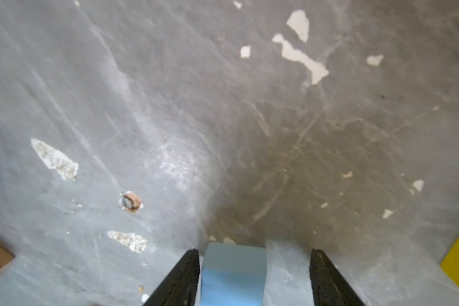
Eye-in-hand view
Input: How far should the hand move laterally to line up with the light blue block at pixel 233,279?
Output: left: 0.8 cm
